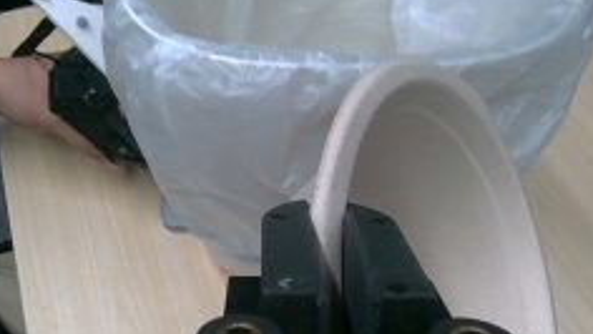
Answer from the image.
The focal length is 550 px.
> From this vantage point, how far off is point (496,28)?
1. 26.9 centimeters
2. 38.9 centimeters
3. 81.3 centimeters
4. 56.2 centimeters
1
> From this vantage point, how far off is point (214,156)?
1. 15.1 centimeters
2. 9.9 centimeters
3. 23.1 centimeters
3
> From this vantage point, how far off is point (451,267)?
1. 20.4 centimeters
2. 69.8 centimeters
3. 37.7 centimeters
1
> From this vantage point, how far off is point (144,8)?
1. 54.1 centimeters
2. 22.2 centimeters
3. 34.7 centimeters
2
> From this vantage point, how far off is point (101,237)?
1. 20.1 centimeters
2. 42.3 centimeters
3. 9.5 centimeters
2
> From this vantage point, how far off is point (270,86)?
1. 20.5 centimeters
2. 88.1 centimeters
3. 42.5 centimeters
1
